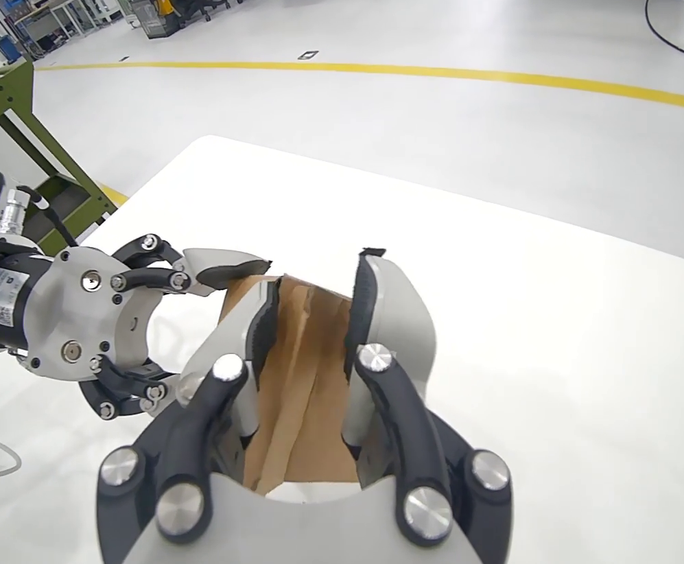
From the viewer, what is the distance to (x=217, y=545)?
0.179 ft

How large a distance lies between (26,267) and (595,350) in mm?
372

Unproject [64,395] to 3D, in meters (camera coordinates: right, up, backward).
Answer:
(-0.299, -0.122, -0.315)

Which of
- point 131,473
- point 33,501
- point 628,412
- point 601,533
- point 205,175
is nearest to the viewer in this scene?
point 131,473

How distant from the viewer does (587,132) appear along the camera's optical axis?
1322mm

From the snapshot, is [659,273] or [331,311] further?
[659,273]

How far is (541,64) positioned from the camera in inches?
65.20

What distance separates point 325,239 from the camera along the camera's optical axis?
0.358 metres

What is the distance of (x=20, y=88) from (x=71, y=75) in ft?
14.253

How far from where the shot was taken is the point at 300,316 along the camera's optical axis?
12.9cm

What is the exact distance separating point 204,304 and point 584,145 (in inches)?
59.85

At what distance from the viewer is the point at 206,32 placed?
3.157 metres

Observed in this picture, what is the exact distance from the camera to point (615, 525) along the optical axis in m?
0.194

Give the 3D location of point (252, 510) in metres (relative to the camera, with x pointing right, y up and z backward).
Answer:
(-0.018, -0.044, -0.060)

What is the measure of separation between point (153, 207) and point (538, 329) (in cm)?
49.5

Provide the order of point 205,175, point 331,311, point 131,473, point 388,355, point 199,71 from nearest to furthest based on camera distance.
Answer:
point 131,473 → point 388,355 → point 331,311 → point 205,175 → point 199,71

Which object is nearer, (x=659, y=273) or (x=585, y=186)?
(x=659, y=273)

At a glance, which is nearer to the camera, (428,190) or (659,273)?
(659,273)

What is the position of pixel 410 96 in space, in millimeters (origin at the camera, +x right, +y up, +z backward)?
(334, 950, -1713)

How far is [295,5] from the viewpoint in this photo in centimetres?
303.0

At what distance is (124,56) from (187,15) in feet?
2.854

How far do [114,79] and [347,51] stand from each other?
244.3 centimetres

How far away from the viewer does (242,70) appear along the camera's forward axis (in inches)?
92.98
